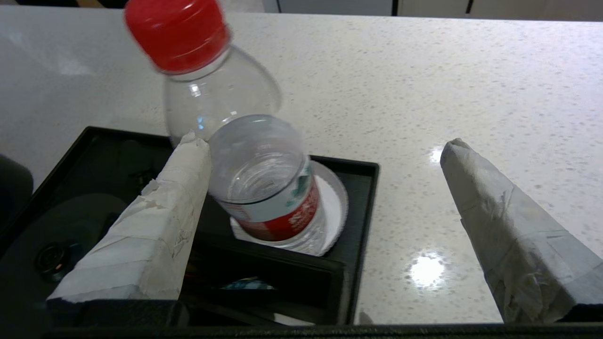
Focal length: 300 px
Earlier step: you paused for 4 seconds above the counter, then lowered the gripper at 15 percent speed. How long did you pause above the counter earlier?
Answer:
You paused above the counter for 4 seconds.
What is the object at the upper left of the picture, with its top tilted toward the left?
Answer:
It is a clear plastic bottle with a red cap.
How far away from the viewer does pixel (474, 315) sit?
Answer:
218 millimeters.
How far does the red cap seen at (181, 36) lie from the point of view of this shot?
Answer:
106 millimeters.
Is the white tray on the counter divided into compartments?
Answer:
The tray is black, but yes, it's divided.
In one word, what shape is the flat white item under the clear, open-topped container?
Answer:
Round
